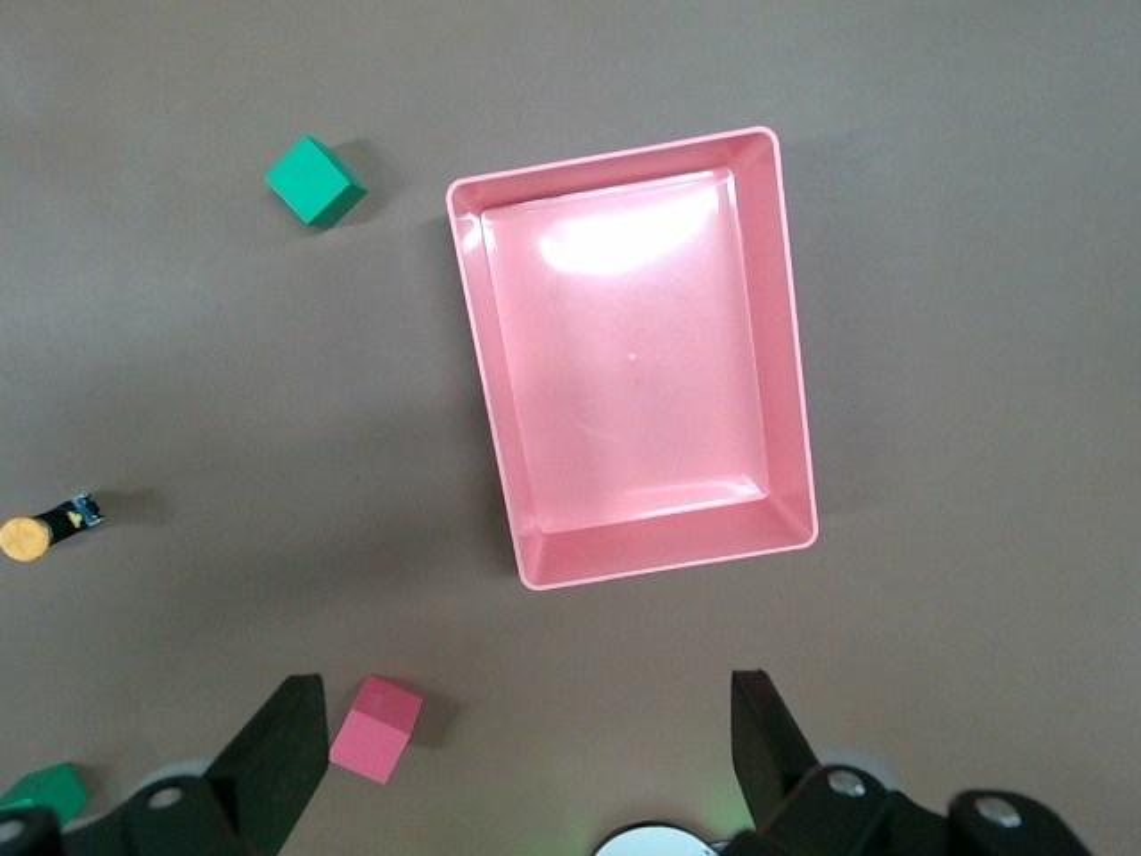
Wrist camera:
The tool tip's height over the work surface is 46.7 cm.
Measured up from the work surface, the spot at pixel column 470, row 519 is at 0.0 cm.
